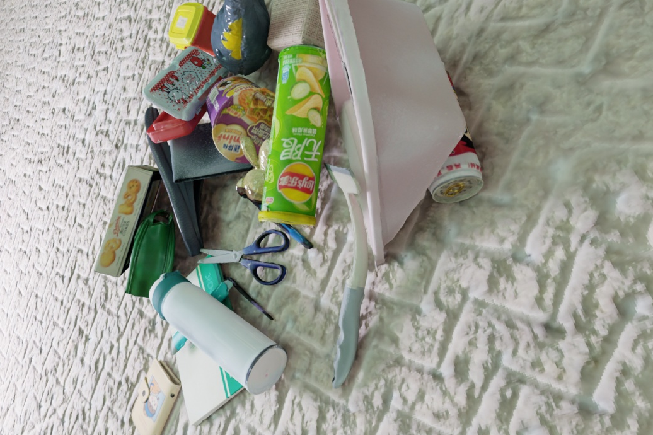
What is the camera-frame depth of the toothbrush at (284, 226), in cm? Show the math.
Edges: (245, 193), (311, 248)
Physical size across the view: about 11.9 cm
Size in the image = sqrt((311 - 245)^2 + (248 - 193)^2) = 86 px
Focal length: about 580 px
Distance from the camera = focal length * physical size / size in the image = 580 * 11.9 / 86 = 80.3 cm
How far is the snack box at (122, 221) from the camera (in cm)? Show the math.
Edges: (147, 165), (110, 276)
Physical size across the view: about 20.1 cm
Size in the image = sqrt((147 - 110)^2 + (276 - 165)^2) = 117 px
Distance from the camera = focal length * physical size / size in the image = 580 * 20.1 / 117 = 99.6 cm
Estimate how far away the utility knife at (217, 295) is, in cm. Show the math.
Edges: (233, 285), (172, 351)
Physical size across the view: about 13.2 cm
Size in the image = sqrt((233 - 172)^2 + (351 - 285)^2) = 90 px
Distance from the camera = focal length * physical size / size in the image = 580 * 13.2 / 90 = 85.1 cm
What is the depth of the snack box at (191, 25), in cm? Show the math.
Edges: (185, 2), (185, 48)
Physical size across the view: about 7.9 cm
Size in the image = 48 - 2 = 46 px
Distance from the camera = focal length * physical size / size in the image = 580 * 7.9 / 46 = 99.6 cm
